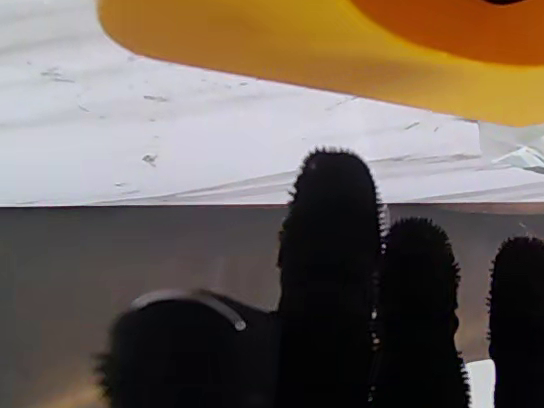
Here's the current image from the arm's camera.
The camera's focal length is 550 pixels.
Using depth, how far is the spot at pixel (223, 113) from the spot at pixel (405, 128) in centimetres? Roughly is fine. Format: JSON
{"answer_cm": 13}

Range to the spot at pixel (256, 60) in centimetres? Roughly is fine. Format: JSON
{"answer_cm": 14}

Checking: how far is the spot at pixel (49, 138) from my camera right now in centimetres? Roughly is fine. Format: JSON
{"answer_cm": 37}

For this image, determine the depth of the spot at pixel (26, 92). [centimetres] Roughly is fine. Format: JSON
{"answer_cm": 31}

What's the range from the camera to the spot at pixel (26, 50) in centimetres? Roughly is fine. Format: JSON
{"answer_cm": 28}

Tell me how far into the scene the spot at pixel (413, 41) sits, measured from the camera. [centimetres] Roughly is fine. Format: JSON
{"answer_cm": 14}

